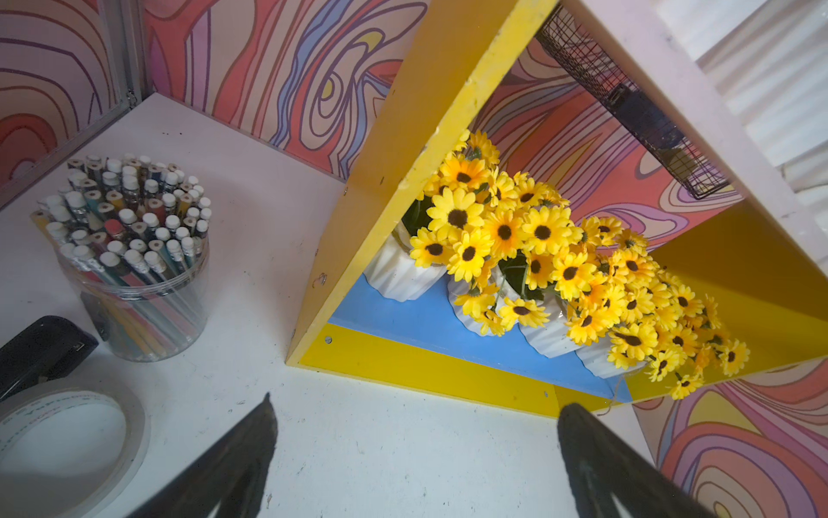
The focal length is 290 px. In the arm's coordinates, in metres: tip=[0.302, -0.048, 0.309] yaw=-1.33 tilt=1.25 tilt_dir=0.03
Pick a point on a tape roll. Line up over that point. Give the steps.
Tape roll: at (87, 391)
Spot straight below the gripper: (253, 491)
Gap right in the picture ≈ -0.152 m
Gap up in the picture ≈ 0.053 m
Picture right, in the arm's axes = (cos(yaw), sin(yaw)) = (cos(-1.33), sin(-1.33)) = (0.238, -0.971)
Picture up, in the arm's axes = (-sin(yaw), cos(yaw)) = (0.971, 0.238)
Move = gap right × picture right + gap up × picture up = -0.152 × (0.238, -0.971) + 0.053 × (0.971, 0.238) = (0.015, 0.160) m
Target = tip + move = (0.302, -0.048) + (0.015, 0.160) = (0.317, 0.112) m
Distance to move = √(0.015² + 0.160²) = 0.161 m
Lined up before moving (within 0.02 m)? 0.161 ≥ 0.02, so no
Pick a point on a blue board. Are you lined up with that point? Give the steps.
Blue board: at (421, 322)
Spot straight below the gripper: (253, 491)
Gap right in the picture ≈ 0.101 m
Gap up in the picture ≈ 0.134 m
Picture right, in the arm's axes = (cos(yaw), sin(yaw)) = (cos(-1.33), sin(-1.33)) = (0.238, -0.971)
Picture up, in the arm's axes = (-sin(yaw), cos(yaw)) = (0.971, 0.238)
Move = gap right × picture right + gap up × picture up = 0.101 × (0.238, -0.971) + 0.134 × (0.971, 0.238) = (0.154, -0.066) m
Target = tip + move = (0.302, -0.048) + (0.154, -0.066) = (0.456, -0.114) m
Distance to move = √(0.154² + (-0.066)²) = 0.168 m
Lined up (within 0.02 m)? 0.168 ≥ 0.02, so no
